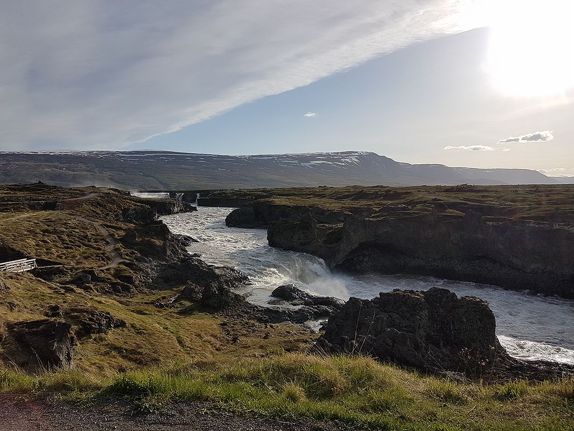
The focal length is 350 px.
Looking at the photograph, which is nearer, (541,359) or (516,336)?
(541,359)

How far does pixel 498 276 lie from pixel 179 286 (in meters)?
37.0

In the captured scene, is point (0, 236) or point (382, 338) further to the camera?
point (0, 236)

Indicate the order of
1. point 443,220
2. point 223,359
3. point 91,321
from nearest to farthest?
point 223,359 → point 91,321 → point 443,220

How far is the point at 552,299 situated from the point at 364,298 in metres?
19.6

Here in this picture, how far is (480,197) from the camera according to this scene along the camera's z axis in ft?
217

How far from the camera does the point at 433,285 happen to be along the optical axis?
139ft

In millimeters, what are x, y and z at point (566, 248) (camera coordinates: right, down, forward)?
(30754, 3582, 38312)

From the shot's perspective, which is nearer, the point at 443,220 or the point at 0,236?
the point at 0,236

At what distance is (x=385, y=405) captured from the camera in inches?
317

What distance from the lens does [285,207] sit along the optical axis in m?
78.2

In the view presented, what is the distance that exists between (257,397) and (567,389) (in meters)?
7.66

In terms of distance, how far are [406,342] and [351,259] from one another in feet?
113

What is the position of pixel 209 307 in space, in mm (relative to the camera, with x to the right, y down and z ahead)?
(-6257, 7478, 28219)

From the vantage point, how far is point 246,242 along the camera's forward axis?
2341 inches

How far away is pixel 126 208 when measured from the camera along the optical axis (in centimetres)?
6550

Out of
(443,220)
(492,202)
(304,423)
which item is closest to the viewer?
(304,423)

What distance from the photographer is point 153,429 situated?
7.12 metres

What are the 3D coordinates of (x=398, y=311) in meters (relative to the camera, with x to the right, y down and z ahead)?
(6.36, 5.44, 19.84)

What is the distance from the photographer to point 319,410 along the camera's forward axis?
25.0 feet

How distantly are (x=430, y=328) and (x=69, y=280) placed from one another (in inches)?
1066

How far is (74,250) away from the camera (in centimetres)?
3631

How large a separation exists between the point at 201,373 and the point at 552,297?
41.3 meters
